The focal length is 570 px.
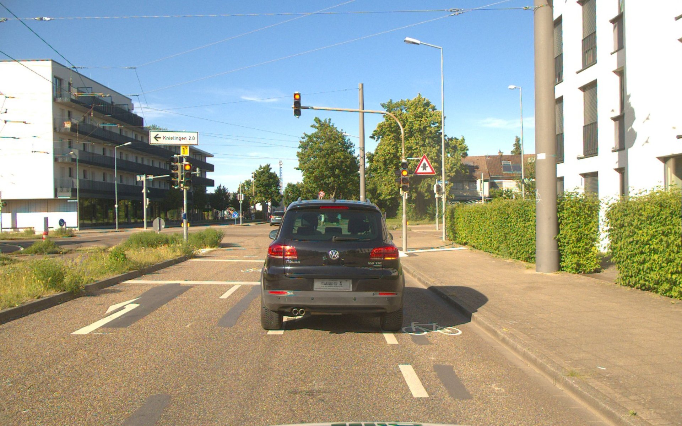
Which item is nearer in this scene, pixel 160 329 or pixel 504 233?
pixel 160 329

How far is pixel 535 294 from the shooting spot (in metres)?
9.77

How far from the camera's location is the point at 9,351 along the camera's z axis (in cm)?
621

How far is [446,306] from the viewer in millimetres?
9563

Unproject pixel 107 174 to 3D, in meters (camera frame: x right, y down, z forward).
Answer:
(-29.15, -4.06, 69.91)

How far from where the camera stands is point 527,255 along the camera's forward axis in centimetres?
1530

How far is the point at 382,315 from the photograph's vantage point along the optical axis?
7.42 m

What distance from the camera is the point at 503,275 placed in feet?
41.4

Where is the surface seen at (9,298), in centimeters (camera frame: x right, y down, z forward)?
(-516, 130, 877)

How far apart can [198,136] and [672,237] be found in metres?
16.8

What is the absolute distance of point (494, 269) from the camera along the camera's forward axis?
45.8ft

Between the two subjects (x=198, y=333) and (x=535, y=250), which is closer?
(x=198, y=333)

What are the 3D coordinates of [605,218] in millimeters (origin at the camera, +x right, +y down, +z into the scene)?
(4945, 162, 10964)

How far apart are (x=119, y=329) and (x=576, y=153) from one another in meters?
17.3

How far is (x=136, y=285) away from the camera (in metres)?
11.7

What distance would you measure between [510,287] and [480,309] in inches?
90.0

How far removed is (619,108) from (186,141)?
48.7 feet

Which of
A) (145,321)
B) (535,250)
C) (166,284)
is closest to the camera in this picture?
(145,321)

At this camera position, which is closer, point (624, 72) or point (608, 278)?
point (608, 278)

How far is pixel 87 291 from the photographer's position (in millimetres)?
10242

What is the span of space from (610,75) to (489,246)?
6.28m

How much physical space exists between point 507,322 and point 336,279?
2.45 m

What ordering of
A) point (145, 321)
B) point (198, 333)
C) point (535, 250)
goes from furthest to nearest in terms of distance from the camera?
point (535, 250)
point (145, 321)
point (198, 333)
